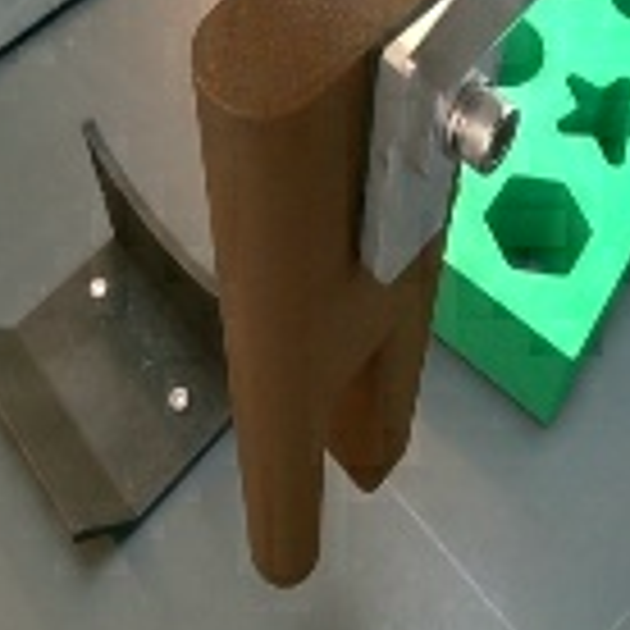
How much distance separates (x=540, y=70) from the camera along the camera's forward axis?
1.355ft

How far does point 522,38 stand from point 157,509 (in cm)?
29.8

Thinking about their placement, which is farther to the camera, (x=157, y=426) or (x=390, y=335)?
(x=157, y=426)

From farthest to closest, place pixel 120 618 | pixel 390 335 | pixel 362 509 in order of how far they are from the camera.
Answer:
pixel 362 509
pixel 120 618
pixel 390 335

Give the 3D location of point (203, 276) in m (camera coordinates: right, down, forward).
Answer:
(-0.053, -0.014, 0.339)

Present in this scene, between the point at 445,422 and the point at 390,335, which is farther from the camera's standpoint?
the point at 445,422

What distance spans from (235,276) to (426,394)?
0.247 metres

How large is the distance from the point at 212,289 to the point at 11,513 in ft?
0.446

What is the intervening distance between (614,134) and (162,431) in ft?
0.945

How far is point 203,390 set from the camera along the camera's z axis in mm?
375

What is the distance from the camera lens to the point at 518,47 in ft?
1.459

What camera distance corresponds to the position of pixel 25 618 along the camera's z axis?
33.1 centimetres

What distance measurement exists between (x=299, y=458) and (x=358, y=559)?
0.163 m

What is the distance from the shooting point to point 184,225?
1.422ft

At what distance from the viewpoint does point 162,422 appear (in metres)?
0.367

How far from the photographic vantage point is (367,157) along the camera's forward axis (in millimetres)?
142

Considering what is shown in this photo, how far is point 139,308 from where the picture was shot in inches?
15.68

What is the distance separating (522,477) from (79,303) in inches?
9.80

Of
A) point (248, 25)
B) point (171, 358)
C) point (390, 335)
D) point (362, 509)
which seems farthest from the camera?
point (171, 358)

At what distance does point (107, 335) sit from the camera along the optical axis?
1.284 feet

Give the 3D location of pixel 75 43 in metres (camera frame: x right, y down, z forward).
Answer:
(-0.173, -0.147, 0.510)

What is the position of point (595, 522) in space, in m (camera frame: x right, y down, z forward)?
(0.136, 0.075, 0.347)
